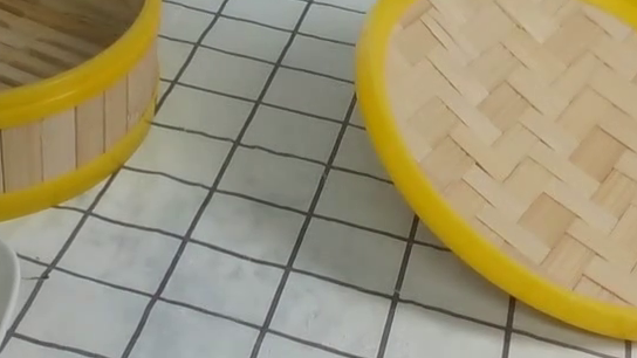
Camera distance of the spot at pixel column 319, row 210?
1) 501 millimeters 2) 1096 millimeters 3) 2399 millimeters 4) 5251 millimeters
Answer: 1) 501 millimeters
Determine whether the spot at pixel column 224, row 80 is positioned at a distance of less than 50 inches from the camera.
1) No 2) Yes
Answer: 2) Yes
